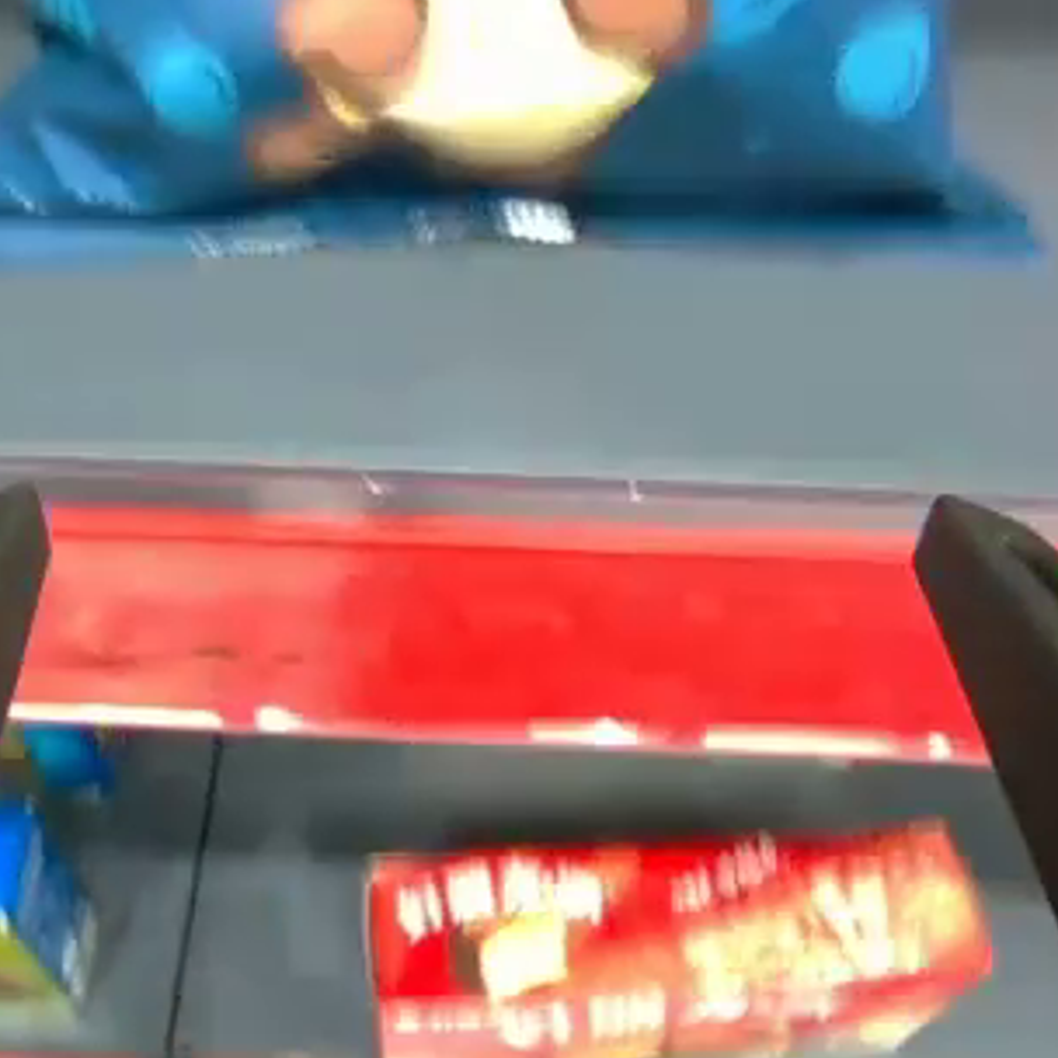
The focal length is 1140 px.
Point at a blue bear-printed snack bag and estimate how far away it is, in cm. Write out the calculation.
Pixel: (294, 92)
Opposite edges: (1, 97), (944, 97)
Apparent size = 944 − 1 = 943 px
Real size ≈ 16.5 cm
Depth = focal length × real size ÷ apparent size = 1140 × 16.5 ÷ 943 = 19.9 cm
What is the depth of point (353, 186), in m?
0.220
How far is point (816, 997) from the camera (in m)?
0.452
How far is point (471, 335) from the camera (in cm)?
20.7
